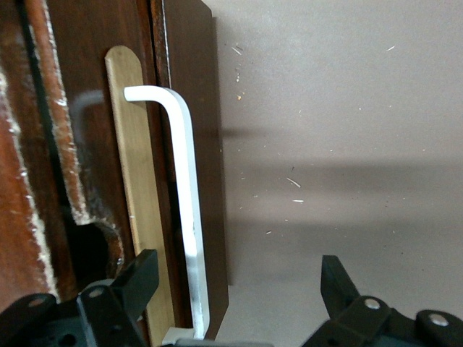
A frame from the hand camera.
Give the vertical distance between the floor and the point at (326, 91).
0.0cm

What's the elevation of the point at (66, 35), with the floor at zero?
18.7cm

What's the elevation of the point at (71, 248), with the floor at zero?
19.7cm

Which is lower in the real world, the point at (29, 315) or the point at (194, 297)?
the point at (194, 297)

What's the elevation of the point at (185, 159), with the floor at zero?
15.5cm

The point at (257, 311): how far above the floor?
0.0cm

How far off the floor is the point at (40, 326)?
23.2cm

